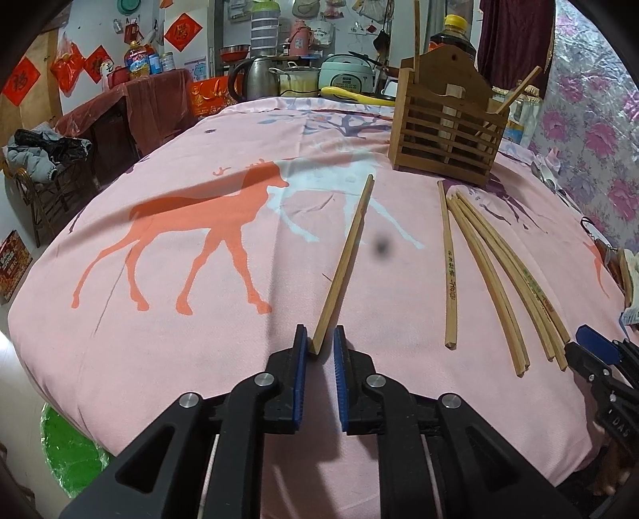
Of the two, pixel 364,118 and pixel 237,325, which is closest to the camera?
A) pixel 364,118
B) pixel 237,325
B
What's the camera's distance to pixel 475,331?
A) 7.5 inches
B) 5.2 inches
B
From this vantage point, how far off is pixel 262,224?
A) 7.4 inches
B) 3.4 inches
A
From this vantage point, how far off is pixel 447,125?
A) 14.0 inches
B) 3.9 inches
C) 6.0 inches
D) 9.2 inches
D
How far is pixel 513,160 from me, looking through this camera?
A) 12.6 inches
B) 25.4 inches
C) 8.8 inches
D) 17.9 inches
D
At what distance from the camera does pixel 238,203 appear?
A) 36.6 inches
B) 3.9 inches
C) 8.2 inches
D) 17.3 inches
C
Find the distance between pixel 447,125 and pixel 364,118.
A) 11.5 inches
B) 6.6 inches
A
